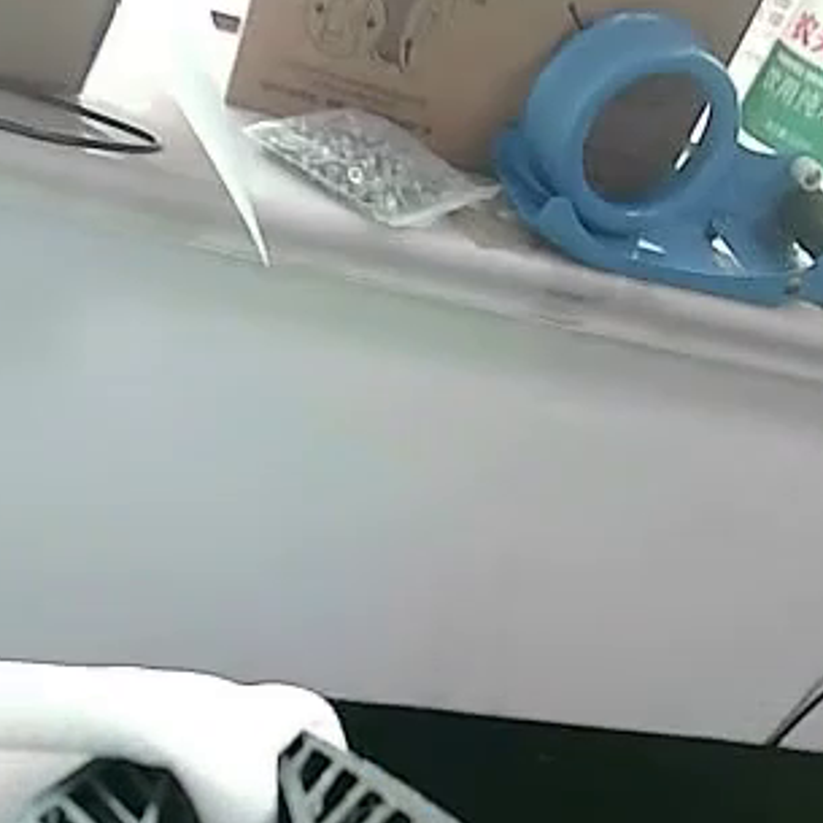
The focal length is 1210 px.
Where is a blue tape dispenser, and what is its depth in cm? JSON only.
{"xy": [743, 225], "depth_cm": 50.5}
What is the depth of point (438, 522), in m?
0.55
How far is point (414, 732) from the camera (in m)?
0.62
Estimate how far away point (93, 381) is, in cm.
49.0
